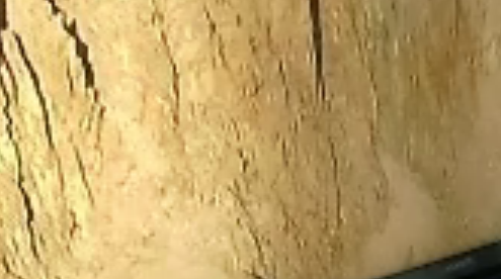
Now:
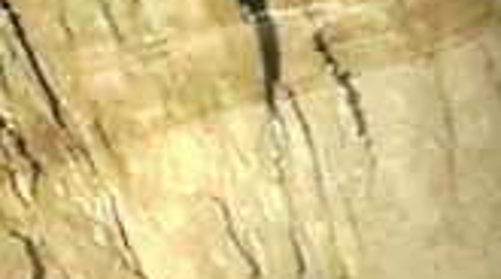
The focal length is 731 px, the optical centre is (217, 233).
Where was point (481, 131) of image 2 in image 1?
[204, 89]
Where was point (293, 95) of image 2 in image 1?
[20, 43]
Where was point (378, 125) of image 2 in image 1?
[106, 78]
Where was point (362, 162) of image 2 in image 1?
[91, 112]
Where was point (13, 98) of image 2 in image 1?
out of view
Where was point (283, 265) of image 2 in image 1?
[13, 213]
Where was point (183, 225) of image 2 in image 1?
out of view
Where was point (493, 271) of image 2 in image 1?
[217, 220]
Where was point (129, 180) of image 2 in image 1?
out of view
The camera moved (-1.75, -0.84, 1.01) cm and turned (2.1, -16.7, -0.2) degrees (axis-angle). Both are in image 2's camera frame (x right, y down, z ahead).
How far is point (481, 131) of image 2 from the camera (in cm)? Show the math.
Same point in image 1: (204, 89)
Lens distortion: small
With the camera's turn undone = (204, 89) rotated by (-2.1, 16.7, 0.2) degrees = (422, 112)
Disparity in x = 422 - 481 = -59 px
Pixels from centre = 422 - 217 = 205 px
Depth = (focal length * move right - pixels from centre * move ahead) / disparity = (731 * (-1.75) - 205 * 1.01) / (-59) = (-1279.25 - 207.05) / (-59) = -1486.3 / (-59) = 25.2 cm
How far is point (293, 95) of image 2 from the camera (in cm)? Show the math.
Same point in image 1: (20, 43)
Lens distortion: small
With the camera's turn undone = (20, 43) rotated by (-2.1, 16.7, 0.2) degrees = (239, 77)
Disparity in x = 239 - 293 = -54 px
Pixels from centre = 239 - 217 = 22 px
Depth = (focal length * move right - pixels from centre * move ahead) / disparity = (731 * (-1.75) - 22 * 1.01) / (-54) = (-1279.25 - 22.22) / (-54) = -1301.47 / (-54) = 24.1 cm
